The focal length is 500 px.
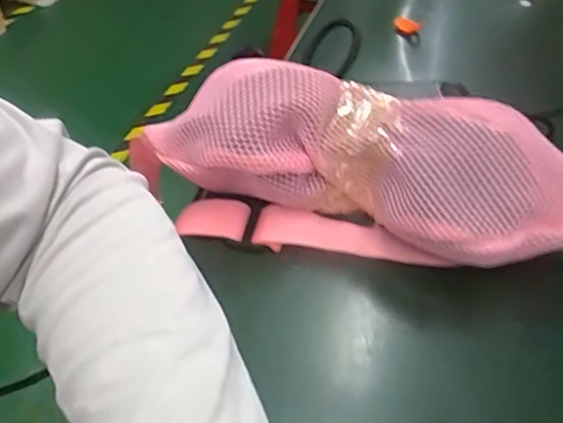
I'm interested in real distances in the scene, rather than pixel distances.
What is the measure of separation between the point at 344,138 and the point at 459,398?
437 millimetres

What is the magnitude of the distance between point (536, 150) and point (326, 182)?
12.0 centimetres

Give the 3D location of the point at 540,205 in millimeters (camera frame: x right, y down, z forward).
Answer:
(141, -3, 271)

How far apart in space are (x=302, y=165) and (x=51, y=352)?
16.4 cm

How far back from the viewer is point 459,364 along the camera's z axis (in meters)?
0.589

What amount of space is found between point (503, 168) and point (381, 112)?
0.078 m

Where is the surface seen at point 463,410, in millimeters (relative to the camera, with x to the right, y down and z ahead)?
(219, 239, 603)

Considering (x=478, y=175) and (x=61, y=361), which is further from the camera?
(x=478, y=175)

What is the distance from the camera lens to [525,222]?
0.890ft

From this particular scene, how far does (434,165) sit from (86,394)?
20.4 cm

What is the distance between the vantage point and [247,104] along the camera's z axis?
0.293m

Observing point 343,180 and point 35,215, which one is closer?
point 35,215

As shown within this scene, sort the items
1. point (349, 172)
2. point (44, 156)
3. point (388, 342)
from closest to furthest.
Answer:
point (44, 156), point (349, 172), point (388, 342)

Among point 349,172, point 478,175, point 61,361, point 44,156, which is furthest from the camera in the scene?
point 349,172

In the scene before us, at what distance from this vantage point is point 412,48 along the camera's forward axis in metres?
0.573

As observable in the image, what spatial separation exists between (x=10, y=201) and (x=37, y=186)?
16mm

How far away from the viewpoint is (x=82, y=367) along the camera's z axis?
0.210 meters

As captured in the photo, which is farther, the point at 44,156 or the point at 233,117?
the point at 233,117

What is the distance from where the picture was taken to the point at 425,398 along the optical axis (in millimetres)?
619

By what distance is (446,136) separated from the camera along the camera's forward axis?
0.906 feet

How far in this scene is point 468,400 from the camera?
1.964ft

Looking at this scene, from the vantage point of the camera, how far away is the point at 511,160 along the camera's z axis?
270 mm

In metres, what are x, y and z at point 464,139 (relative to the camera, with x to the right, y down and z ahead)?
(0.099, -0.039, 0.270)
